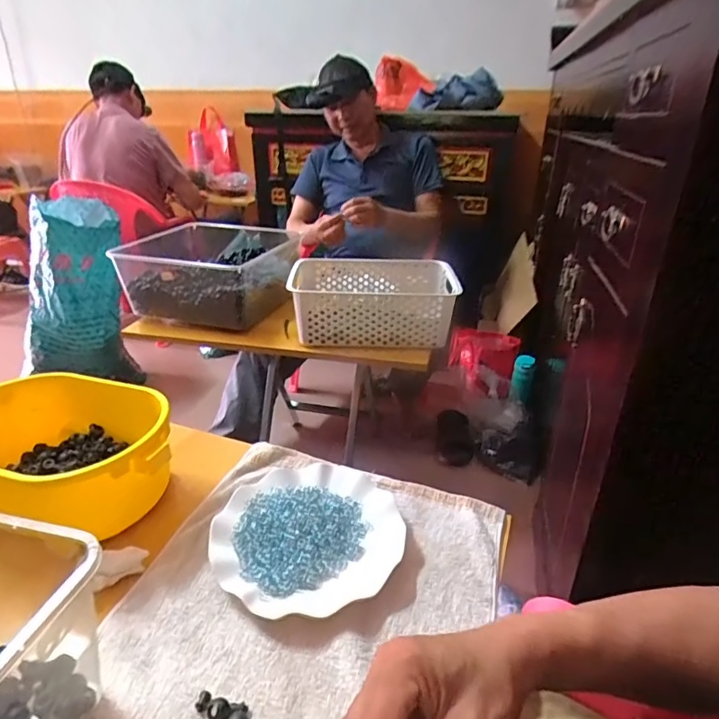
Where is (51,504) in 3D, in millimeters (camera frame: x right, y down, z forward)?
(-265, 125, 430)

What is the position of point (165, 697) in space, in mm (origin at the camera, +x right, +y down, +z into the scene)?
(-144, 250, 371)

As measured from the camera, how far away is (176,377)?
6.192ft

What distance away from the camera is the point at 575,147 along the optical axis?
46.63 inches

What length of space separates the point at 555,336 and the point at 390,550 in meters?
1.35

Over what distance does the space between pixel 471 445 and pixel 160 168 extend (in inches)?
60.40

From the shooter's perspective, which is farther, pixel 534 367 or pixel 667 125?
pixel 534 367

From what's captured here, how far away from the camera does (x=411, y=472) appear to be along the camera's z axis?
1.38 m

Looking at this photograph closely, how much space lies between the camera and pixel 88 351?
162.3 cm

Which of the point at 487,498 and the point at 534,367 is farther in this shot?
the point at 534,367

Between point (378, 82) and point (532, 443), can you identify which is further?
point (378, 82)

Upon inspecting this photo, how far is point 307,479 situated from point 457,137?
4.997ft

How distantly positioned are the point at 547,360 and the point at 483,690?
136.0 centimetres

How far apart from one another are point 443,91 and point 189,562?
1732 millimetres

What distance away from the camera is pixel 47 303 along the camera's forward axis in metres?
1.51

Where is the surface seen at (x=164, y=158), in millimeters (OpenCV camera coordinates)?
(-732, -754, 1879)

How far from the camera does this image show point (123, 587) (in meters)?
0.46

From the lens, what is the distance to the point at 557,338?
1.66m

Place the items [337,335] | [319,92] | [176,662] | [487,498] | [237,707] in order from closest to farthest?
[237,707], [176,662], [337,335], [487,498], [319,92]

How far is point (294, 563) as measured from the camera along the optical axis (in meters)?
0.46

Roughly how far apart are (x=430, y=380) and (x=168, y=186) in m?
1.28

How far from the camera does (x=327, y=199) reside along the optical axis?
6.115 ft

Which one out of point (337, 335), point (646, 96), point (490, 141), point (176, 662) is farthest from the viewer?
point (490, 141)
